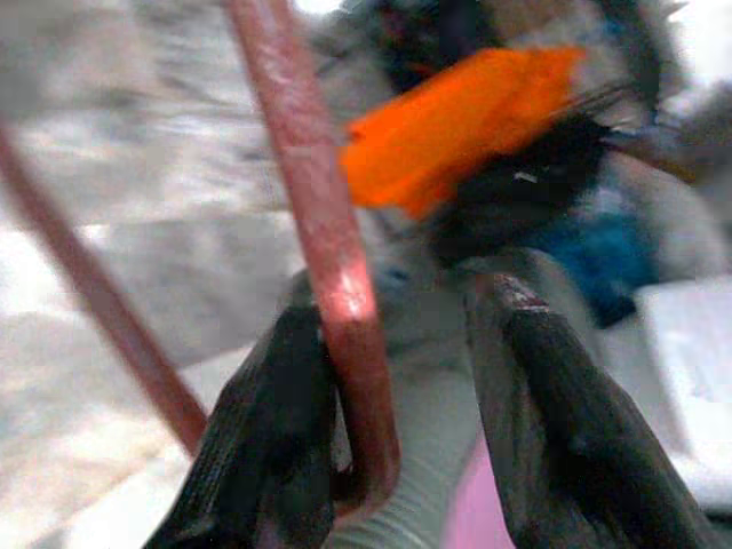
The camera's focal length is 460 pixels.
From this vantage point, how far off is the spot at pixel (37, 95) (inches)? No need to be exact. 33 in.
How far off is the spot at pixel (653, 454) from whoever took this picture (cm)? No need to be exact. 6 cm.
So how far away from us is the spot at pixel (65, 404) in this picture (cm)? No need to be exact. 73 cm.
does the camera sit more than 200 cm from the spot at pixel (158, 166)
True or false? False.
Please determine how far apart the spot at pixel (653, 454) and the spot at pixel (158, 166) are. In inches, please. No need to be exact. 41 in.
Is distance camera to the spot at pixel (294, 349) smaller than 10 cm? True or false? True.
